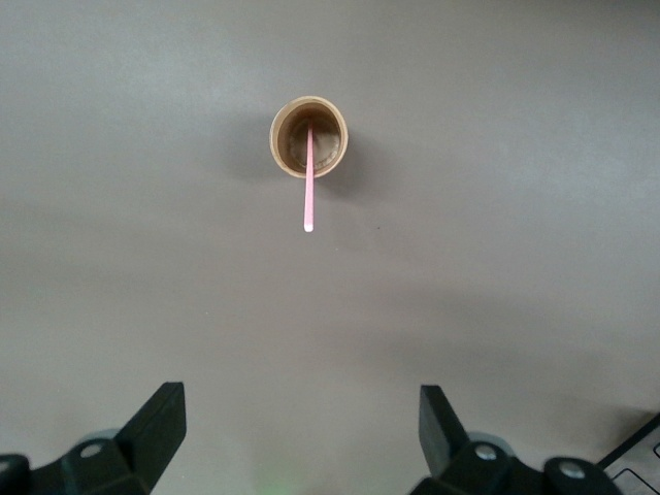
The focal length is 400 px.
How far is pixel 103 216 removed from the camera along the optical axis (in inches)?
21.77

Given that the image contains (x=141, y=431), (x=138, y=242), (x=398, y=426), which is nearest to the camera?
(x=141, y=431)

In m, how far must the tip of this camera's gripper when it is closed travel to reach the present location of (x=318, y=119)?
0.41

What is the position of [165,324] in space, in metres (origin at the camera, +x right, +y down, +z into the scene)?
(-0.246, 0.111, 0.585)

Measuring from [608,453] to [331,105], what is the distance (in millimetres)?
681

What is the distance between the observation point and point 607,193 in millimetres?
545

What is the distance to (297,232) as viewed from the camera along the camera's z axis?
557 mm

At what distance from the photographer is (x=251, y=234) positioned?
557mm

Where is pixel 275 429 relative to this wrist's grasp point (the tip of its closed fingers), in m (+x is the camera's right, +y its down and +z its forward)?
(-0.078, 0.222, 0.456)

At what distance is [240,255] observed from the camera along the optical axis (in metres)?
0.56

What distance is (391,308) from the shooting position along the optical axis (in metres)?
0.58

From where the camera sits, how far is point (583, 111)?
20.63 inches

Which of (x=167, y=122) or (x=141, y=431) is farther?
(x=167, y=122)

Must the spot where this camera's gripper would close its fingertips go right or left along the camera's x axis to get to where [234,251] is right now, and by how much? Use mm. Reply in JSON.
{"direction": "left", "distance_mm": 127}

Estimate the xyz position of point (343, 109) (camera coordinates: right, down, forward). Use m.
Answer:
(0.015, -0.183, 0.524)

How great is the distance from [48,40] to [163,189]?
231 mm

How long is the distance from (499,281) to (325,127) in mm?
326

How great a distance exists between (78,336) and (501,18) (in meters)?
0.73

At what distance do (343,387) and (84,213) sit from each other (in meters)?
0.45

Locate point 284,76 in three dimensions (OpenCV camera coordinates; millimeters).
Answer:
(-63, -224, 516)

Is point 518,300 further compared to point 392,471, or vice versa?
point 392,471

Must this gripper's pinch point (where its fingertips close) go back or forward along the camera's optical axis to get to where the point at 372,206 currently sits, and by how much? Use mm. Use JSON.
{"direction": "forward", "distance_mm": 386}

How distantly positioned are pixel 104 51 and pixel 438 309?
56.9cm

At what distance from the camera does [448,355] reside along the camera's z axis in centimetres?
59.3

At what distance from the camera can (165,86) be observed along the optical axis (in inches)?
20.41

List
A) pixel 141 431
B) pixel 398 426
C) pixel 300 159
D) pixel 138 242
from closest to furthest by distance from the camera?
1. pixel 141 431
2. pixel 300 159
3. pixel 138 242
4. pixel 398 426

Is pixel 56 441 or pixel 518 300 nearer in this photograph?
pixel 518 300
